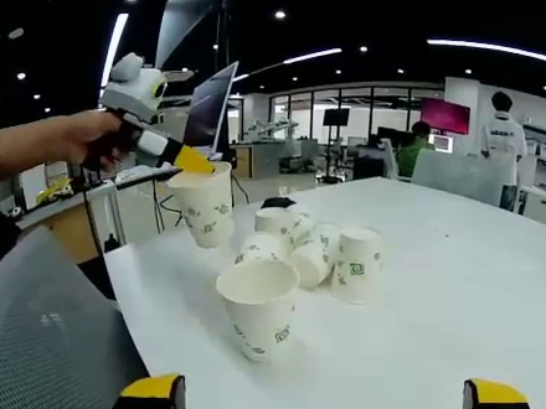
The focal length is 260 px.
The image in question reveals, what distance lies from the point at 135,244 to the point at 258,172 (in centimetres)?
467.7

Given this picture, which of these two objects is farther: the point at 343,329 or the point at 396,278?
the point at 396,278

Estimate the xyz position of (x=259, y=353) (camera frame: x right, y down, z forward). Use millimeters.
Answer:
(-17, 138, 217)

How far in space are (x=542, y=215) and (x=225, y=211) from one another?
285.2cm

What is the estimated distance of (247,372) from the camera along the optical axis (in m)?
0.210

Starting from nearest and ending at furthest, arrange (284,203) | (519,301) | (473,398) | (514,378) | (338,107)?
(473,398), (514,378), (519,301), (284,203), (338,107)

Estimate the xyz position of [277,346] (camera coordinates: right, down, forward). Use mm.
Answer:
(0, 130, 218)

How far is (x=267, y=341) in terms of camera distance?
8.28 inches

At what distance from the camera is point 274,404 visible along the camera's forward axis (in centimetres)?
17.2

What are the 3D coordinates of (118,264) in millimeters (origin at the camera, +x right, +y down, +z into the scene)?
(-315, 100, 451)

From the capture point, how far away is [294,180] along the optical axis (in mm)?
5058

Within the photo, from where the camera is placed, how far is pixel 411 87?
480.1 cm

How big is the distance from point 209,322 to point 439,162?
1.186m

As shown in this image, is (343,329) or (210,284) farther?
(210,284)

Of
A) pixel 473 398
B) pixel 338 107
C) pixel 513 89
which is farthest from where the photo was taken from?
pixel 338 107

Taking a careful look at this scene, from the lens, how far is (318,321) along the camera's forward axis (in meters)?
0.277

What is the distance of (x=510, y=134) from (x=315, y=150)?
395.8 cm

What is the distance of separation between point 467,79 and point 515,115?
1.175 meters

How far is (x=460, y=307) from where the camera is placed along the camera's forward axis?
26.4cm

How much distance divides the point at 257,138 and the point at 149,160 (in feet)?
17.440

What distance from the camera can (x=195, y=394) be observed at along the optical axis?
0.184 m

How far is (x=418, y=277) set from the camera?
0.351m

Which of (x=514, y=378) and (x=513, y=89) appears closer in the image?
(x=514, y=378)
